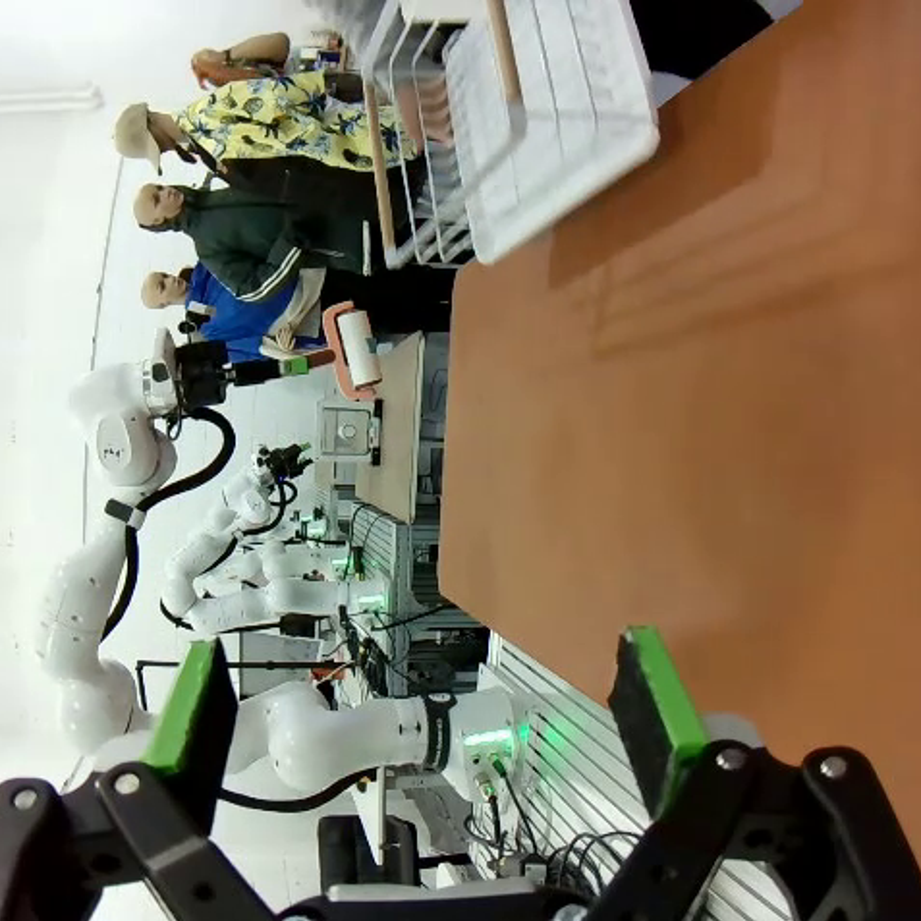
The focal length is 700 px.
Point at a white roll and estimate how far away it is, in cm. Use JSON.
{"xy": [365, 367], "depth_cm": 97.2}
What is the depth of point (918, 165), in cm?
33.4
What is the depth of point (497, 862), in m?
0.97
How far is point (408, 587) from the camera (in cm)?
194.2
